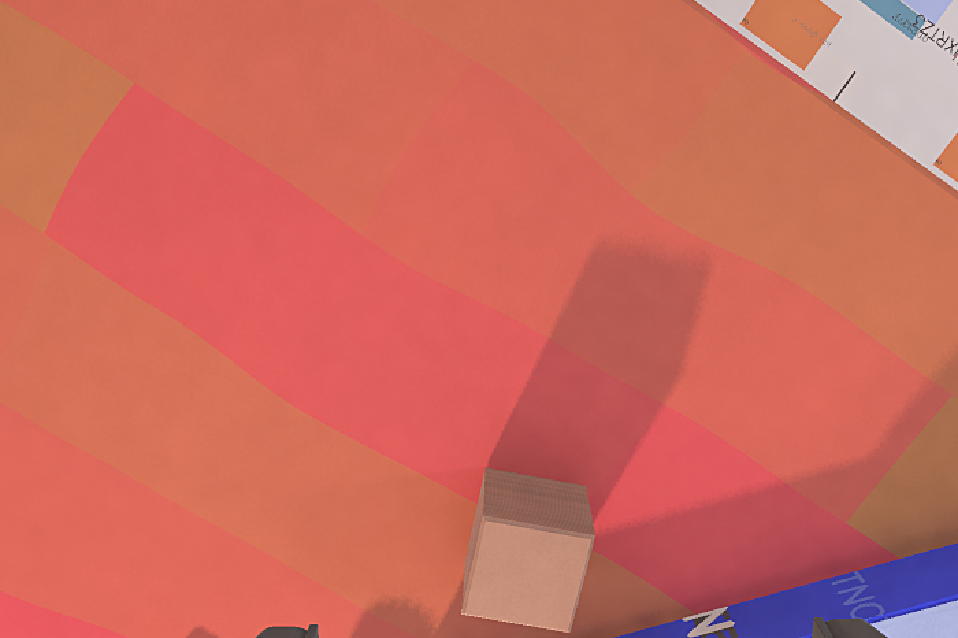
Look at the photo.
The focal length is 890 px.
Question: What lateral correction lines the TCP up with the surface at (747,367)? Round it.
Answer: About 2in right.

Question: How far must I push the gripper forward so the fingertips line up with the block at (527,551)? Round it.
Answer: 3in.

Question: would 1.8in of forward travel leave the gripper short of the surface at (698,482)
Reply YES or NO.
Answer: YES

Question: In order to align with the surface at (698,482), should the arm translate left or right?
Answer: That's right.

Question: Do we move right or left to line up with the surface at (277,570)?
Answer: Left!

